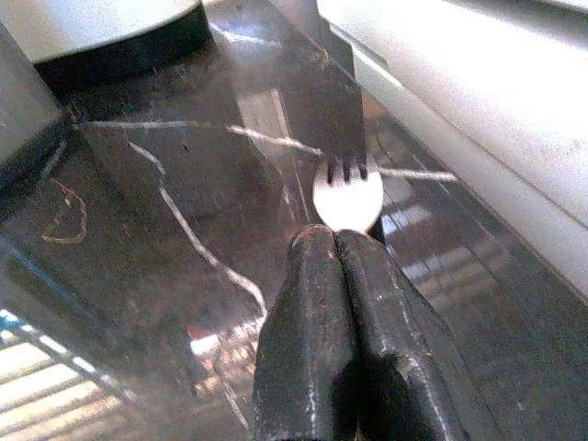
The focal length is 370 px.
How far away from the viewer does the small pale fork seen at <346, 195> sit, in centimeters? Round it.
roughly 15 centimeters
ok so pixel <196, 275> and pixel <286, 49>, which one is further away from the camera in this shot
pixel <286, 49>
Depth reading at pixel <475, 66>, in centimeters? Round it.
roughly 18 centimeters
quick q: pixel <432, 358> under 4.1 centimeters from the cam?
no
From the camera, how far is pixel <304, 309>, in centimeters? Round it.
roughly 6 centimeters
